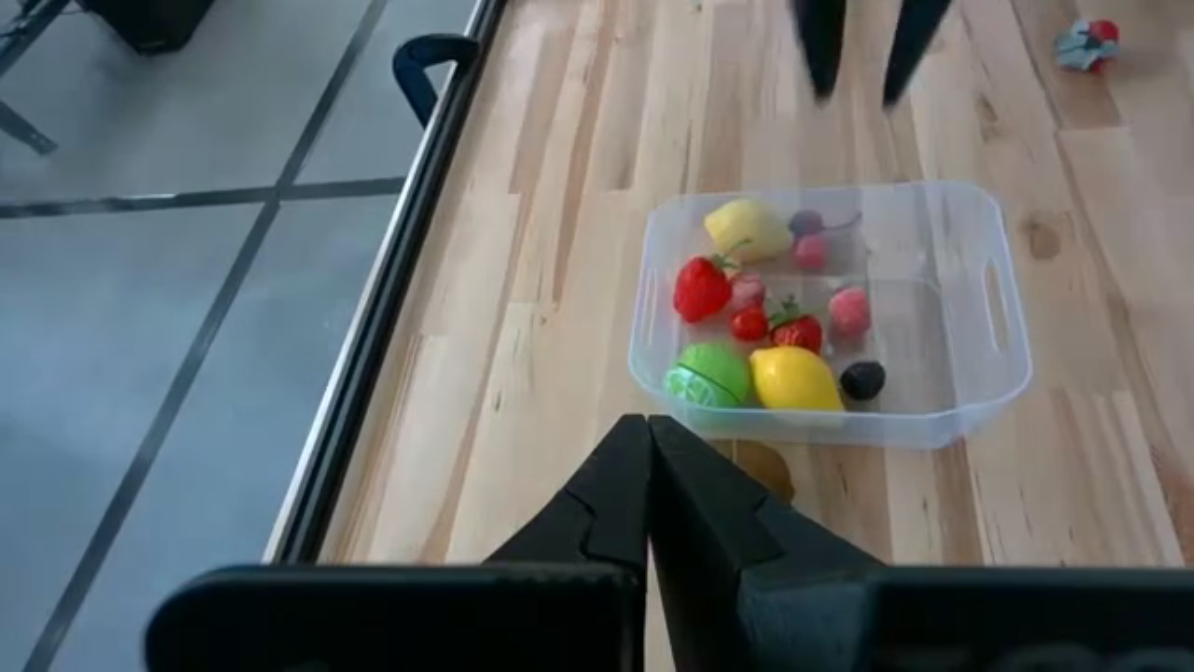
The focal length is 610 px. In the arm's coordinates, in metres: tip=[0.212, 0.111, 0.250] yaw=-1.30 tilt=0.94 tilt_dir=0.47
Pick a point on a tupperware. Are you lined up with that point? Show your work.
Tupperware: pixel (987, 320)
Spot straight below the gripper: (748, 628)
Error right in the image ≈ 0.170 m
Error up in the image ≈ 0.170 m
Image right, in the arm's axes = (cos(yaw), sin(yaw)) = (cos(-1.30), sin(-1.30)) = (0.267, -0.964)
Image up, in the arm's axes = (-sin(yaw), cos(yaw)) = (0.964, 0.267)
Move = error right × image right + error up × image up = 0.170 × (0.267, -0.964) + 0.170 × (0.964, 0.267) = (0.209, -0.118) m
New position = tip + move = (0.212, 0.111) + (0.209, -0.118) = (0.421, -0.007) m
Distance to move = √(0.209² + (-0.118)²) = 0.240 m
Lined up (within 0.02 m)? 0.240 ≥ 0.02, so no
